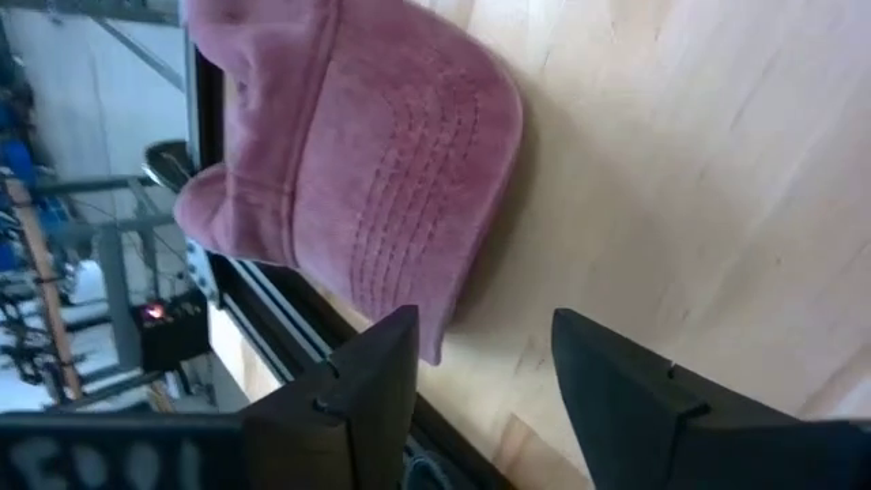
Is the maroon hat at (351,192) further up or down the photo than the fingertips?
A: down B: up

B

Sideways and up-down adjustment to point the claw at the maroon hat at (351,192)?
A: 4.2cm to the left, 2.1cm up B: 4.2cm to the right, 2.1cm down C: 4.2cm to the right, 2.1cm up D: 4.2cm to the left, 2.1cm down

A

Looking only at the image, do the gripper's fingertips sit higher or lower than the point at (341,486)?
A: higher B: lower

A

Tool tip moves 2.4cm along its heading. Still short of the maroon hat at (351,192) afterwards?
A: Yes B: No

A

